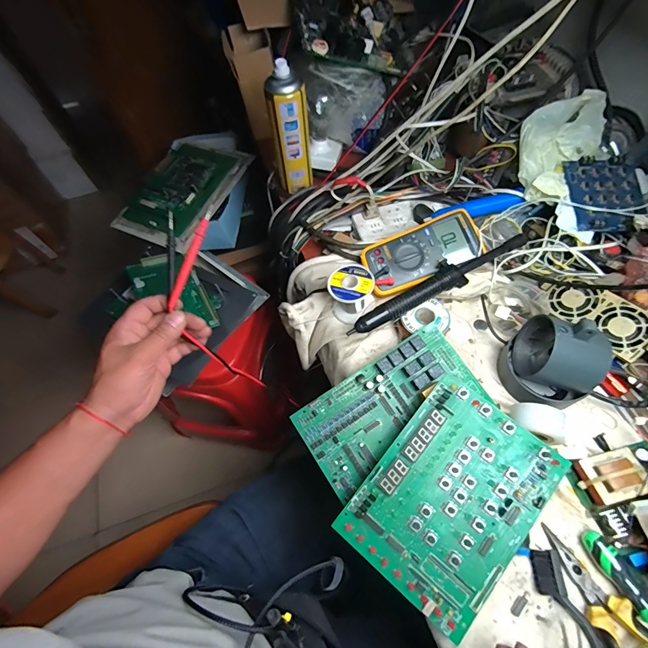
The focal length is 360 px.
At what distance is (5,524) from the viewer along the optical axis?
32.3cm

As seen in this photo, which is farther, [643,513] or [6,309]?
[6,309]

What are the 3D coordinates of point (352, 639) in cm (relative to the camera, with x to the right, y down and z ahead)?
(4.0, 44.8, 51.3)

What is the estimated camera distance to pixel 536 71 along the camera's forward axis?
592 millimetres

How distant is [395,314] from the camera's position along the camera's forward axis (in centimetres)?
50.0

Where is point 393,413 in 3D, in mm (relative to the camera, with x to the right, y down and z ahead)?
(87, 112, 454)

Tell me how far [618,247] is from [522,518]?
392 millimetres

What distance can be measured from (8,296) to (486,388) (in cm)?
149.2

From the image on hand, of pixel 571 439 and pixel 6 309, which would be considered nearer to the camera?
pixel 571 439

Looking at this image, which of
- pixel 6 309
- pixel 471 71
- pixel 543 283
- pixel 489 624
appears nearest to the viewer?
pixel 489 624

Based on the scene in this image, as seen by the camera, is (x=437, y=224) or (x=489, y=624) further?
(x=437, y=224)

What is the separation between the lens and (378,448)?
1.457 feet

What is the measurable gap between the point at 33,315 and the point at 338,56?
1.340 metres

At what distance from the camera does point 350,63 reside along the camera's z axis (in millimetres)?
639

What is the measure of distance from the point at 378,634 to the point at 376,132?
84.9cm

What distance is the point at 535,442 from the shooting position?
0.399m

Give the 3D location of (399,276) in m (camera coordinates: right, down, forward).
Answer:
(0.114, -0.071, 0.541)

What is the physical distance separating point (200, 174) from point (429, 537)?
2.668 ft

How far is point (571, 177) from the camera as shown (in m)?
0.546

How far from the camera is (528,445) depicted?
0.398m

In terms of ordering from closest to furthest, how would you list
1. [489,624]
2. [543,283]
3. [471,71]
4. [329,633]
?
[489,624]
[329,633]
[543,283]
[471,71]

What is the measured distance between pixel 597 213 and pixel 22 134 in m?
1.781

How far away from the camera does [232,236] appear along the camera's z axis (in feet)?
2.798
